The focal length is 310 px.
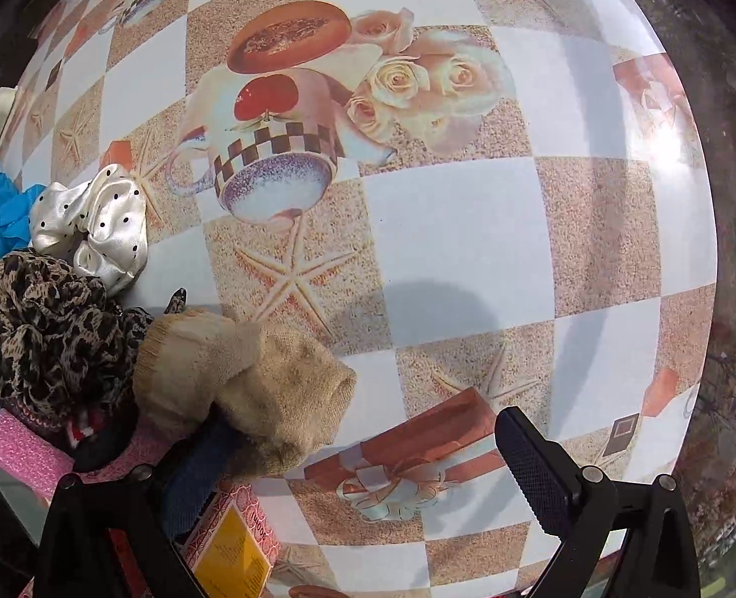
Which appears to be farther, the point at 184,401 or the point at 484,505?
the point at 484,505

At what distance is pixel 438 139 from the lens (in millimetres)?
97

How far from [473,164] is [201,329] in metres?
0.109

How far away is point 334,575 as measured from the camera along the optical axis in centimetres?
14.9

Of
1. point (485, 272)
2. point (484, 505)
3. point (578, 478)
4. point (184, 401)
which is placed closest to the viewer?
point (578, 478)

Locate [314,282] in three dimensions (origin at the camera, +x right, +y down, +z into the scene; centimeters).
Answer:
(-1.9, -0.6, 11.1)

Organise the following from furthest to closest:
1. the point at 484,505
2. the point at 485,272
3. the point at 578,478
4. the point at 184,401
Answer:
the point at 484,505
the point at 485,272
the point at 184,401
the point at 578,478

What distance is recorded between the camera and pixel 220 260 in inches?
4.39

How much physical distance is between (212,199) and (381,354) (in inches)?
3.55

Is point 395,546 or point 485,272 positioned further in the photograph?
point 395,546

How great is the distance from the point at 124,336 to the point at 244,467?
69 mm

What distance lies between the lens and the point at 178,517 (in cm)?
5.4

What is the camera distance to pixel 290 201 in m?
0.105

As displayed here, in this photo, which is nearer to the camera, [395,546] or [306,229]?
[306,229]

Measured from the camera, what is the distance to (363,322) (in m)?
0.112

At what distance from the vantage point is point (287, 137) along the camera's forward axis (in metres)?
0.100

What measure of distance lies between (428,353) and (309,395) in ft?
0.152

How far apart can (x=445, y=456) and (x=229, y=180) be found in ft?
0.485

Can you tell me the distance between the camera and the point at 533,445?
7.6 cm

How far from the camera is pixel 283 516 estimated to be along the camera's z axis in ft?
0.463

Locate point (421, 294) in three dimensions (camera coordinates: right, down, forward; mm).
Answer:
(19, -2, 109)

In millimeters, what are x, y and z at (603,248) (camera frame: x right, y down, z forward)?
(96, -22, 97)

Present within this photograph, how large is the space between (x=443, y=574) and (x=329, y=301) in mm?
198
